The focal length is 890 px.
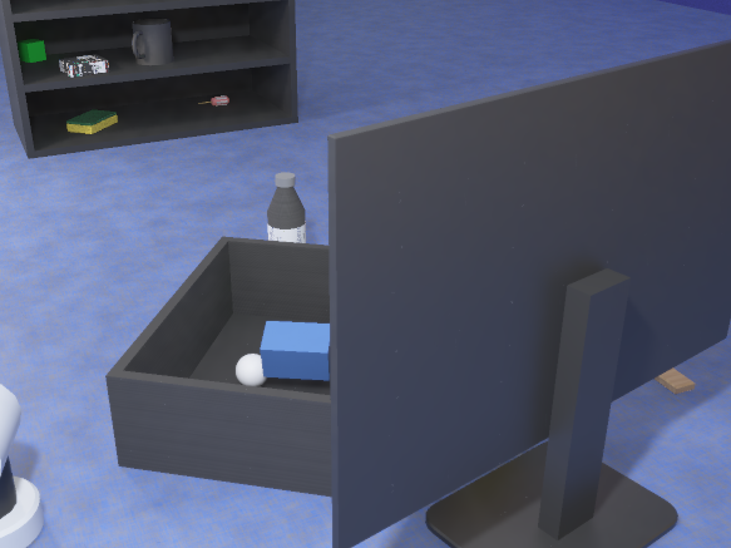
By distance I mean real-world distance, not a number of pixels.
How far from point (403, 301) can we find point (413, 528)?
349 mm

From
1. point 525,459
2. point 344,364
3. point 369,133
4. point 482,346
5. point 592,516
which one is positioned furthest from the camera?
point 525,459

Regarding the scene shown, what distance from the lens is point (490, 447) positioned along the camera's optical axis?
791 mm

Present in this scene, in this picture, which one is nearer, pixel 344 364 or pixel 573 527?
pixel 344 364

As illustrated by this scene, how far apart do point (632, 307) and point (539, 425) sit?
14.7 centimetres

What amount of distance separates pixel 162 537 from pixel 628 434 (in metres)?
0.545

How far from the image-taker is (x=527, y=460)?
3.245ft

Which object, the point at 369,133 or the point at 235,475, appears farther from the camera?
the point at 235,475

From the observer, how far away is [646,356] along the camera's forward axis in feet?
3.008

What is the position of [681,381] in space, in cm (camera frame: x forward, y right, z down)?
(113.4, 39.6, 13.6)

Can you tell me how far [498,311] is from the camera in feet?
2.387

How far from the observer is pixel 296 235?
1.328 m

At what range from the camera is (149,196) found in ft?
5.730

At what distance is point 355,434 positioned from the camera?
0.666 meters

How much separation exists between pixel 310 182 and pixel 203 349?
2.299 feet

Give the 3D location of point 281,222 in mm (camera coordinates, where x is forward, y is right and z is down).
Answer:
(1314, -125, -76)

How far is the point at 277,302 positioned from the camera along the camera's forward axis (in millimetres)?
1282

